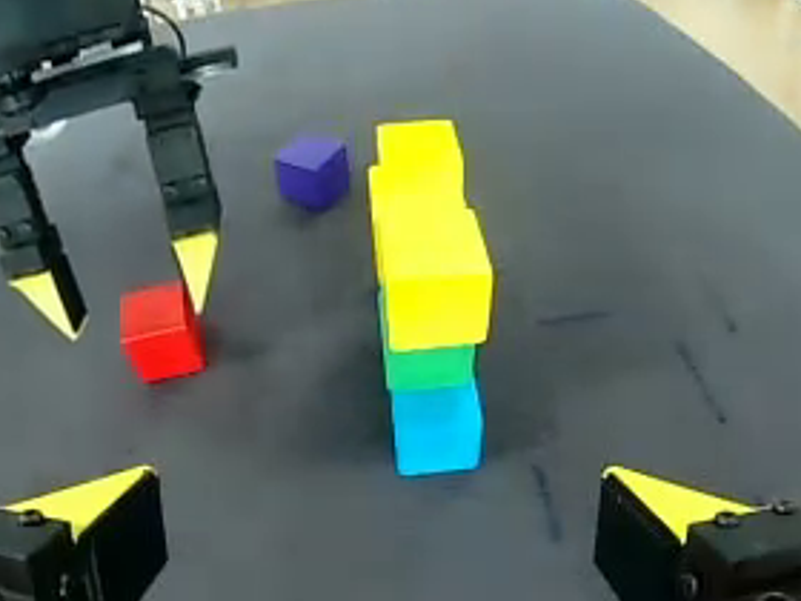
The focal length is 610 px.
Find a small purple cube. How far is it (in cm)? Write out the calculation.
Pixel: (313, 176)
Endpoints: (313, 135), (313, 213)
Span in pixels = 213 − 135 = 78 px
Real span ≈ 4.5 cm
Depth = focal length × real span ÷ span in pixels = 610 × 4.5 ÷ 78 = 35.2 cm
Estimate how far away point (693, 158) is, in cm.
37.1
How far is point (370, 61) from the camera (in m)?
0.506
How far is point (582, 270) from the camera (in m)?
0.295
